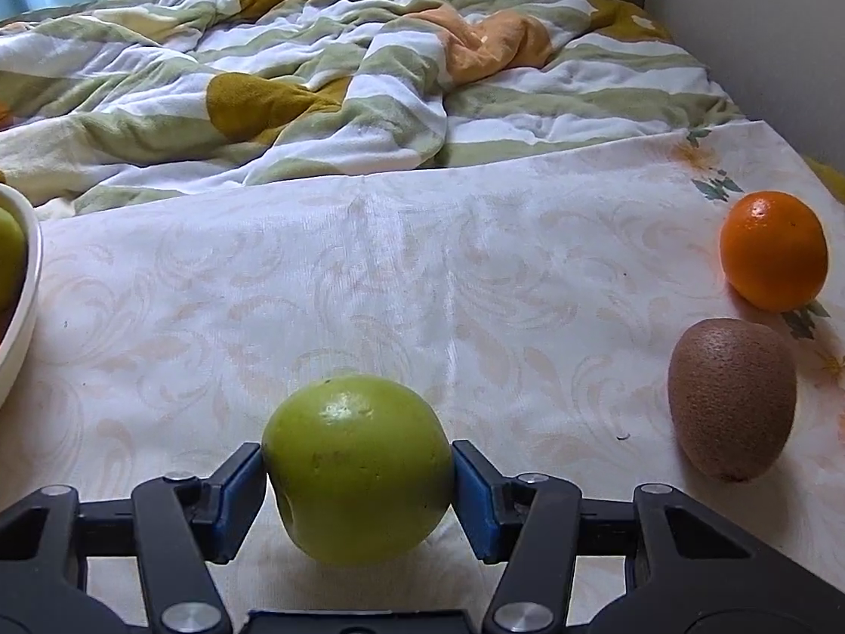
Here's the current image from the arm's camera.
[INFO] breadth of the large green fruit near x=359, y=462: 4.2cm
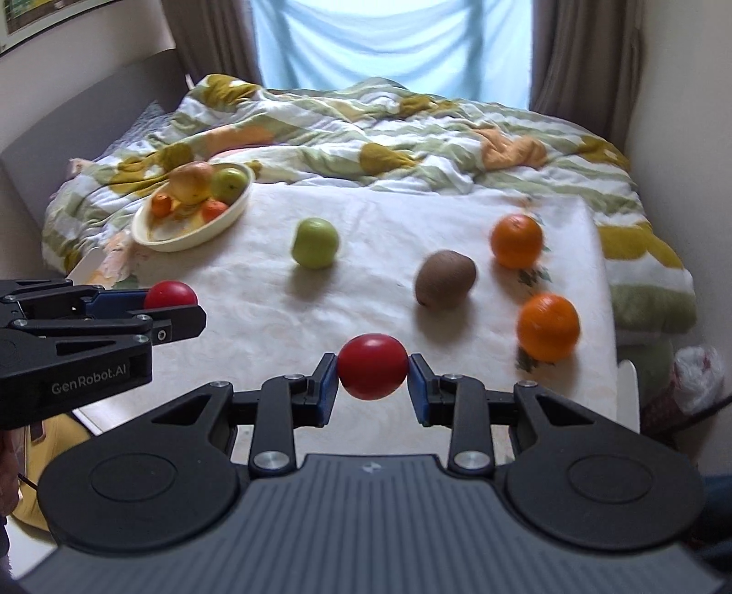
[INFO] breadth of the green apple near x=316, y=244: 4.4cm
